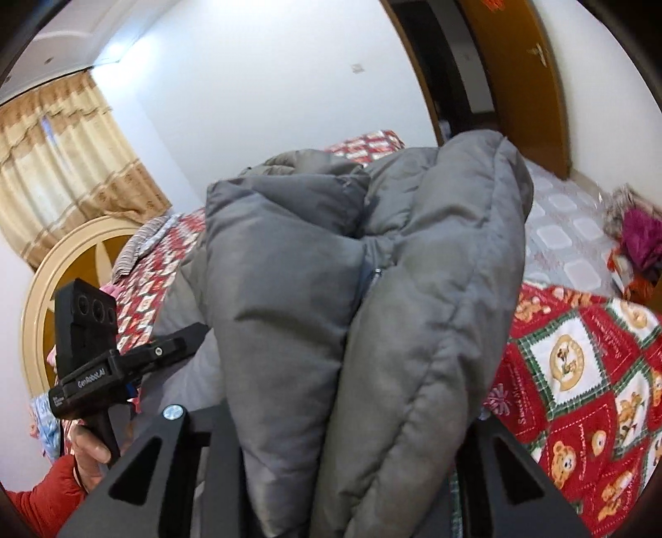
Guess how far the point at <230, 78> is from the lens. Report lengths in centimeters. 152.7 centimeters
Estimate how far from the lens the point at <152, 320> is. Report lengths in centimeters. 63.8 centimeters
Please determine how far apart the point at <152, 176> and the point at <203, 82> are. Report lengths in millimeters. 994 millimeters
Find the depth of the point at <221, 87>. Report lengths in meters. 1.582 meters
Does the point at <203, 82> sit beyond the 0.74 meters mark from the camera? Yes
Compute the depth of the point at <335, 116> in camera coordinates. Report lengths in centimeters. 175.9 centimeters
